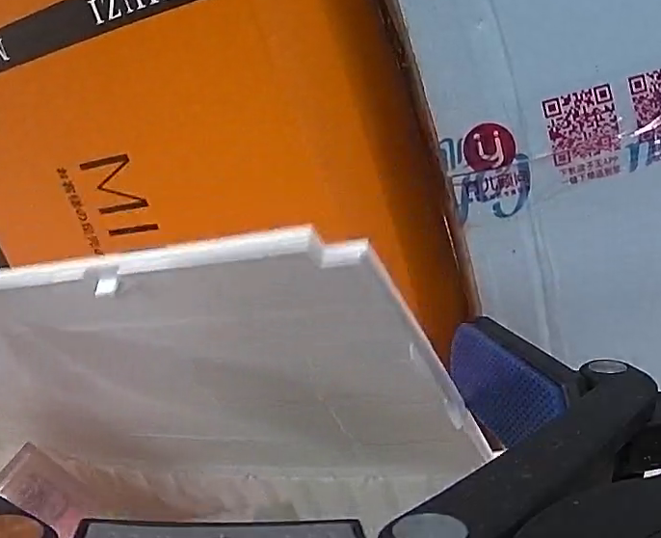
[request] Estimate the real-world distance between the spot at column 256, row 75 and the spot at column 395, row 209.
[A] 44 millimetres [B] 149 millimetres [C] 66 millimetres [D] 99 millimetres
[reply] [C] 66 millimetres
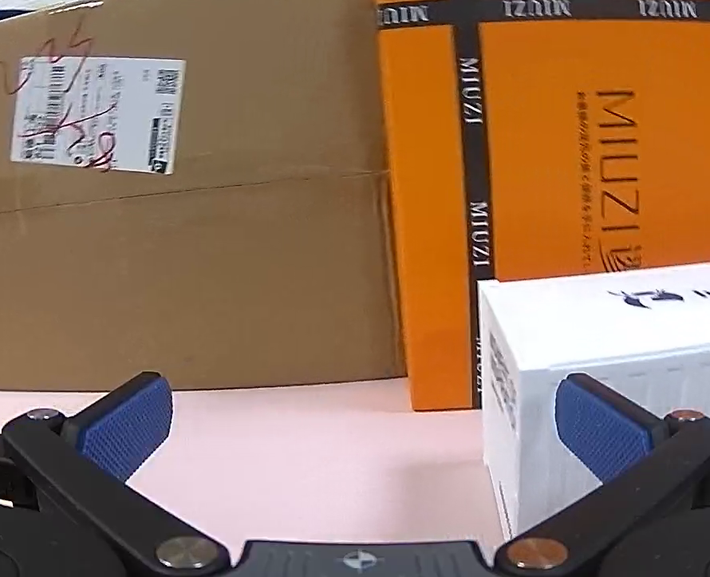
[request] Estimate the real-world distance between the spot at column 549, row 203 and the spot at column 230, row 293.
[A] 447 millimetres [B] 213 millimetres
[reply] [B] 213 millimetres
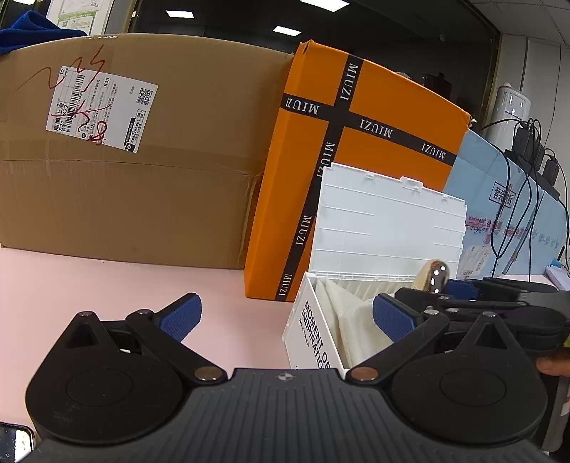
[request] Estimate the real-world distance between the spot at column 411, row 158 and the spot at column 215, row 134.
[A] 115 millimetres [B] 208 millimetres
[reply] [B] 208 millimetres
